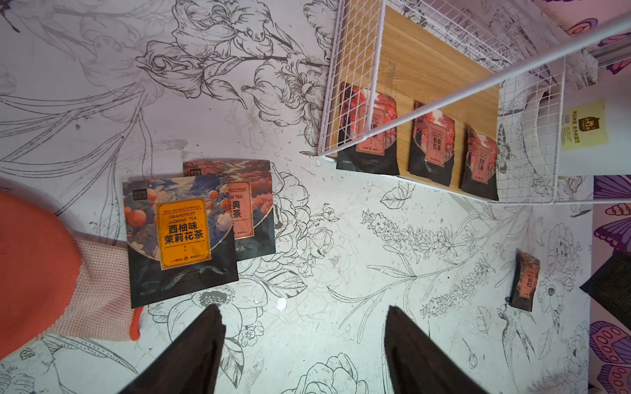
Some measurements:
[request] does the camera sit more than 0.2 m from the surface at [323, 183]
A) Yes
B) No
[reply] A)
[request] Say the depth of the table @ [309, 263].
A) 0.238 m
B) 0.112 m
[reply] A)
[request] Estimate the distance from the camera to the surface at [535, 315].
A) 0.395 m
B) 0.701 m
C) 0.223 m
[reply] A)
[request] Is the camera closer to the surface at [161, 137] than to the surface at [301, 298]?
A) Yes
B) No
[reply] A)
